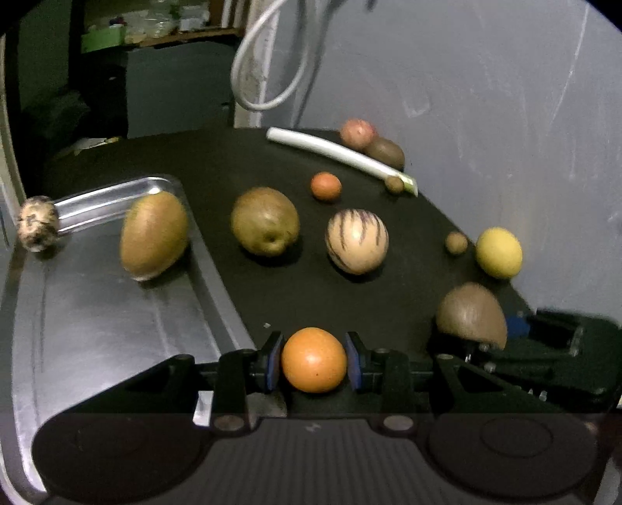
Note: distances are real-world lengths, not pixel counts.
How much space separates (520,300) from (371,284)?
20.5 centimetres

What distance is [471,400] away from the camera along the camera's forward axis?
65 mm

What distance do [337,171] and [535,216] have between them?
0.905 feet

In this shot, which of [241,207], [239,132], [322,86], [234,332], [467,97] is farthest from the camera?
[322,86]

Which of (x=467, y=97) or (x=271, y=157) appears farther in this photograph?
(x=271, y=157)

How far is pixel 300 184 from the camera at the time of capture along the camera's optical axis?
351mm

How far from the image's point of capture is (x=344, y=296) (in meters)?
0.238

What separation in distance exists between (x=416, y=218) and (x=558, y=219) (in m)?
0.185

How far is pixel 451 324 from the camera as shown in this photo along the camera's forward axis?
190 millimetres

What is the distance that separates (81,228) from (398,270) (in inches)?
12.95

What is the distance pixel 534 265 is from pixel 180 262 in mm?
377

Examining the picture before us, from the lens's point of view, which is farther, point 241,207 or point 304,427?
point 241,207

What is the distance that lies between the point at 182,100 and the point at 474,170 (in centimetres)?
101.8

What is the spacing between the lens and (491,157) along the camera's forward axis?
11.62 inches

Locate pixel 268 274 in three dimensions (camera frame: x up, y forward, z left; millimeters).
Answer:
(-5, 237, 39)

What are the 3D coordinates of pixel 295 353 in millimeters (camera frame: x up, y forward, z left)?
(-43, 143, 10)

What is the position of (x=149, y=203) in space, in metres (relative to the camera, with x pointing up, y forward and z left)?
(0.049, 0.187, 0.124)

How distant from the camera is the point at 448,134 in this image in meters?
0.342

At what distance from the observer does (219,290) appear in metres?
0.198

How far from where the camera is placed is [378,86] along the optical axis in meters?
0.432

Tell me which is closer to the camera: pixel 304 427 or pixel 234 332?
pixel 304 427

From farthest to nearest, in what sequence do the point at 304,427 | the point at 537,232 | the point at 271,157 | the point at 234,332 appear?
1. the point at 271,157
2. the point at 537,232
3. the point at 234,332
4. the point at 304,427

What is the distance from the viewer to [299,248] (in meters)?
0.267
